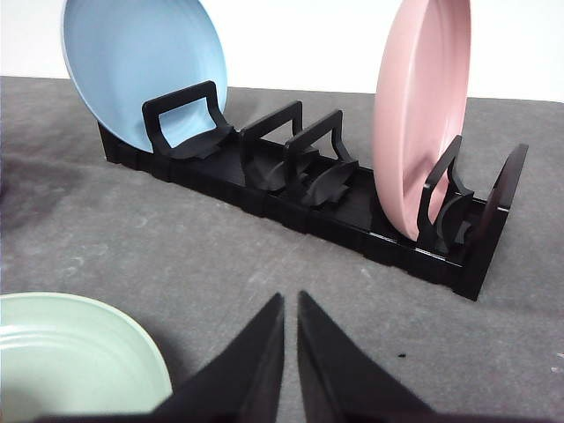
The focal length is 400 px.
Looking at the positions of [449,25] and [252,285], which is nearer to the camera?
[252,285]

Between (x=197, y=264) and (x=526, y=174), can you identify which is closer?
(x=197, y=264)

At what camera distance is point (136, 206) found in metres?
0.378

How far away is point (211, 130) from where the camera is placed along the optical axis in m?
0.476

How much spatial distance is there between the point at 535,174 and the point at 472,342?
28.6 cm

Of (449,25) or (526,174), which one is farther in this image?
(526,174)

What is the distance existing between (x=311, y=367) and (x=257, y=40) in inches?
26.09

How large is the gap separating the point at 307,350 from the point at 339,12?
2.115 ft

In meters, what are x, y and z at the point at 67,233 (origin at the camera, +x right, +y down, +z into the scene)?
(-0.189, 0.019, 0.341)

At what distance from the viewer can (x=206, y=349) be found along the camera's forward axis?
248 mm

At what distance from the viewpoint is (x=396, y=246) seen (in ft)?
1.005

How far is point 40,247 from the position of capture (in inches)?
12.76

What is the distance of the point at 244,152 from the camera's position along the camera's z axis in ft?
1.169

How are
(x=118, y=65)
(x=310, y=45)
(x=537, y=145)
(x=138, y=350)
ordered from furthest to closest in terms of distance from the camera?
(x=310, y=45) → (x=537, y=145) → (x=118, y=65) → (x=138, y=350)

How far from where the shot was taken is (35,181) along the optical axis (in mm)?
411

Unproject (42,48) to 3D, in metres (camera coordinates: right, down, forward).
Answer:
(-0.431, -0.284, 0.698)

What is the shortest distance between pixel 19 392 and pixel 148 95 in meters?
0.321

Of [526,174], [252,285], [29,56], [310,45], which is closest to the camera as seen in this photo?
[252,285]

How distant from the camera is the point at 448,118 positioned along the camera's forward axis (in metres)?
0.371

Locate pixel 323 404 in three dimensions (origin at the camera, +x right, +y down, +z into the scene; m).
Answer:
(0.007, 0.037, 0.077)

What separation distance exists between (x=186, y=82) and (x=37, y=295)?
31.5 centimetres

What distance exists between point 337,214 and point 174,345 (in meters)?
0.186

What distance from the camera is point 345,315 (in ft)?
0.902
